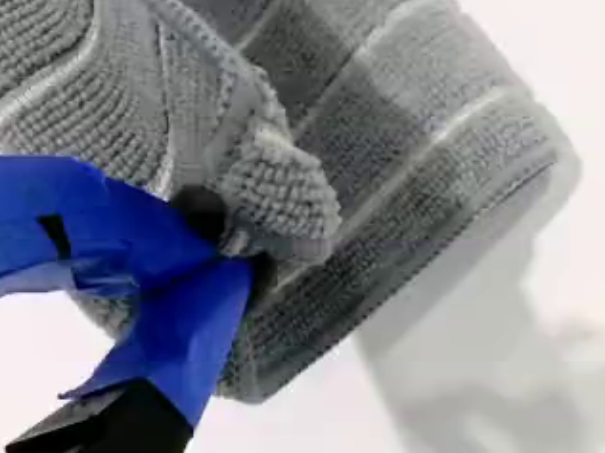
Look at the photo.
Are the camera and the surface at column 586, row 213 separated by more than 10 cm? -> yes
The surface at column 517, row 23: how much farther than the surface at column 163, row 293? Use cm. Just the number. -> 5.4
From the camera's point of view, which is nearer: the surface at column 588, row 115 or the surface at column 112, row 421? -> surface at column 112, row 421
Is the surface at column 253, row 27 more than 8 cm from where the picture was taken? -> yes
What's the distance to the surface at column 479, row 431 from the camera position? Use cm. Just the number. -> 19.0
